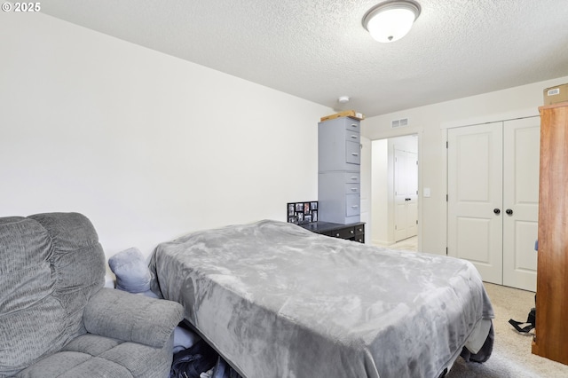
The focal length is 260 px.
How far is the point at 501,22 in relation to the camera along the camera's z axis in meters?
1.87

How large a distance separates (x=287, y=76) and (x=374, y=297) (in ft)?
7.81

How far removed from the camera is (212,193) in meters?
2.64

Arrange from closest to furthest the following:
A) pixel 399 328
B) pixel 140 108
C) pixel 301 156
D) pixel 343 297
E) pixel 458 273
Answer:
pixel 399 328 → pixel 343 297 → pixel 458 273 → pixel 140 108 → pixel 301 156

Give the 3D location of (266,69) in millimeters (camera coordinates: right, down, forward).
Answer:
(-177, -1218, 2639)

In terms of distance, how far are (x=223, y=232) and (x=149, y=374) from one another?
1.23 meters

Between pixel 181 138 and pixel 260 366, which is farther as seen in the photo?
pixel 181 138

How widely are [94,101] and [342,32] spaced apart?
197 cm

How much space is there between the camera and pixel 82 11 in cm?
178

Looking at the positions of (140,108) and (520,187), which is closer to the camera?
(140,108)

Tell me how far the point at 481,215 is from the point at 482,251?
486 mm

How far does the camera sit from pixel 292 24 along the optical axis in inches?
74.8

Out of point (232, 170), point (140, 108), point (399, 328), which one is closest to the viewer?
point (399, 328)

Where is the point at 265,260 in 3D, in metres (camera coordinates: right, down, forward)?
(-0.13, 0.52, 1.87)

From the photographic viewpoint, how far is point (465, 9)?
1731mm

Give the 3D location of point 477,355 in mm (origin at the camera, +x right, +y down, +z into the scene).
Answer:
(1322, 1139, 1771)

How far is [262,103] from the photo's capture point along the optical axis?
3072 mm

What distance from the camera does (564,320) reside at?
1.81 metres

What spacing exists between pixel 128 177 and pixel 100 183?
20cm

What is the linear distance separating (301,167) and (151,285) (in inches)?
87.8

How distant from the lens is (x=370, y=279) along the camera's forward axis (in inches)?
57.4

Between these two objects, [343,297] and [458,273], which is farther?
[458,273]

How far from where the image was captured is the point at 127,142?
213 centimetres
